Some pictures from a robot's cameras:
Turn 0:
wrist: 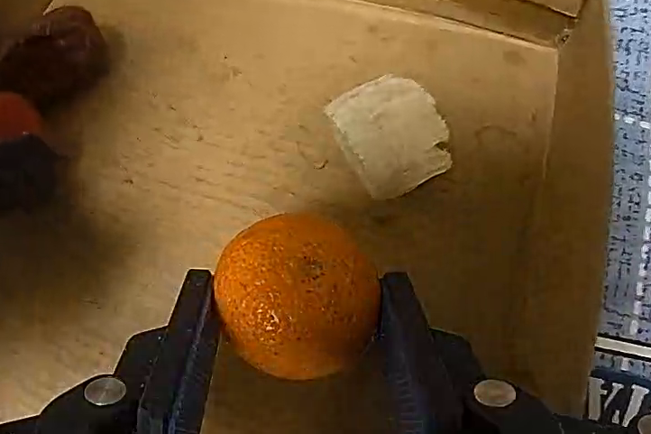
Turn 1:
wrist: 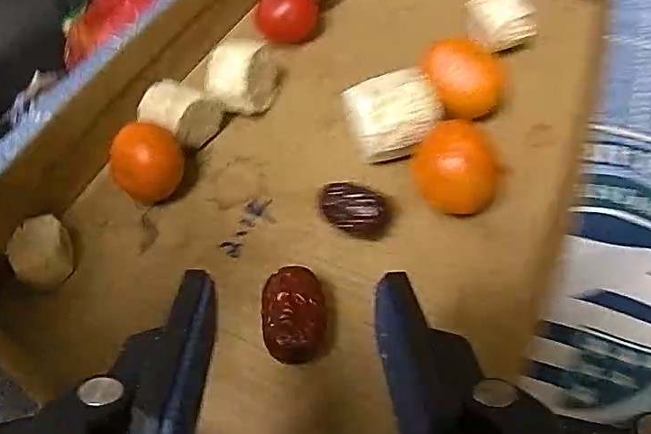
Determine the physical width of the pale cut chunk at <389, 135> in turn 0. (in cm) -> Roughly 2.5 cm
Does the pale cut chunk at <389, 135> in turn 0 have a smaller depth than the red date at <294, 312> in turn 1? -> Yep
